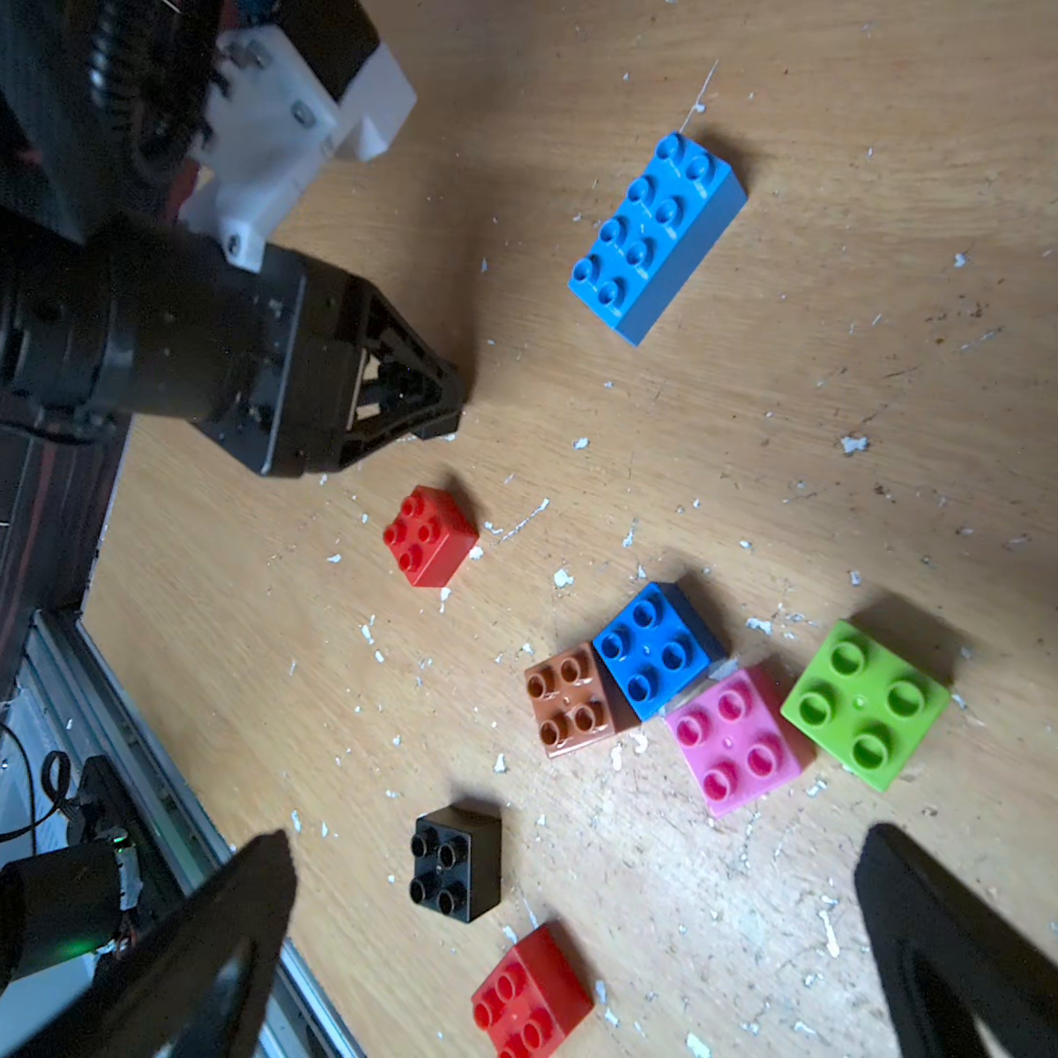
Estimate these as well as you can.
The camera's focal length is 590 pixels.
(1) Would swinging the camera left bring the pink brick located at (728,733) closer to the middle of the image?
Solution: no
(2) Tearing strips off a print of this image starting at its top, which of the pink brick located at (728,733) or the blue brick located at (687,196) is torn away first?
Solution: the blue brick
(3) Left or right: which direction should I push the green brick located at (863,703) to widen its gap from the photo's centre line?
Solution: right
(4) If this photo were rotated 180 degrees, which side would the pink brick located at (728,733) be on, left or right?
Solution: left
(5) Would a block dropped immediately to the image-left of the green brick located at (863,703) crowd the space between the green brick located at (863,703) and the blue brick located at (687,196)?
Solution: yes
